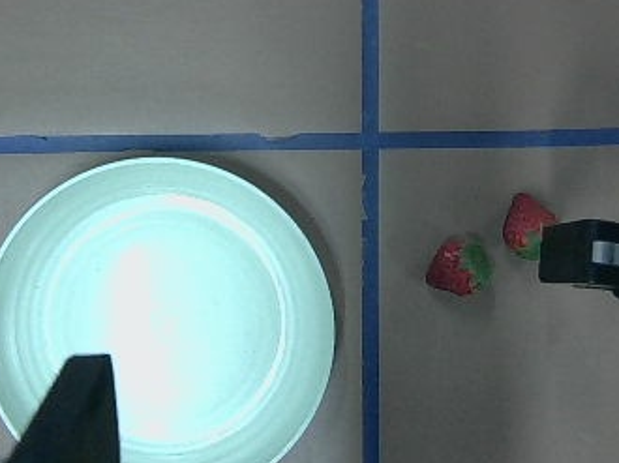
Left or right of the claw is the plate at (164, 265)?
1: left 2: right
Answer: 1
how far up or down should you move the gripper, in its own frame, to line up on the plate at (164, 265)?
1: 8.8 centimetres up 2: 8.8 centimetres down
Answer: 2
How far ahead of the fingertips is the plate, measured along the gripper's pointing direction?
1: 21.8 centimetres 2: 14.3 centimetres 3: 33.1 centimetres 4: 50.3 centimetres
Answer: 3
